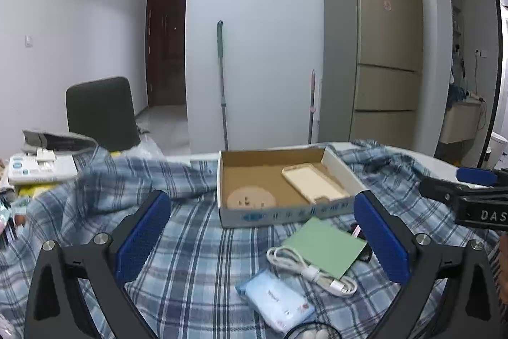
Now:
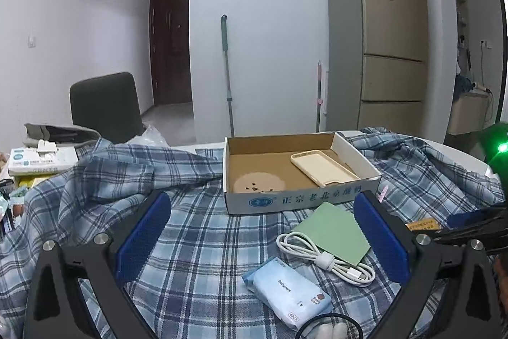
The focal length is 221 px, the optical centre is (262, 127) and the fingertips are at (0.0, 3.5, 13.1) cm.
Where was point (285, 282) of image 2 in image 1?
[273, 293]
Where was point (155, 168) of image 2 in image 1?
[152, 180]
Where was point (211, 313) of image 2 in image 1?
[208, 319]
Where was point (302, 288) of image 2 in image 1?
[289, 298]
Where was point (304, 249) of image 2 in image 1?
[292, 262]
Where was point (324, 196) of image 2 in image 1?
[312, 211]
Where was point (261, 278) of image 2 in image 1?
[252, 289]
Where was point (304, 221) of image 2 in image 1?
[293, 235]
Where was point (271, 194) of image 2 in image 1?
[262, 209]
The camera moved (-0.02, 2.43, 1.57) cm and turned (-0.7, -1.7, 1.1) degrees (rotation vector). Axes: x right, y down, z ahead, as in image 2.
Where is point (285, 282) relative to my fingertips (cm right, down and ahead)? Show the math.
Match in image 1: (273, 293)
Lens distortion: too large to triangulate
Depth by eye ~ 15.9 cm
Right of the camera ~ 2.0 cm
Down from the camera ~ 13.7 cm
From the fingertips = (right, down, depth) - fingertips = (2.0, 13.7, 15.9) - (0.0, 3.5, 13.1) = (2.0, 10.2, 2.8) cm
Would closing now pinch that exact spot? no
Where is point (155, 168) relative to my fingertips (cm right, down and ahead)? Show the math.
Match in image 1: (152, 180)
Lens distortion: too large to triangulate
Depth by eye ~ 32.4 cm
Right of the camera ~ -17.3 cm
Down from the camera ~ 6.5 cm
From the fingertips = (right, down, depth) - fingertips = (-17.3, 6.5, 32.4) - (0.0, 3.5, 13.1) = (-17.3, 3.0, 19.3) cm
Would closing now pinch that exact spot? no
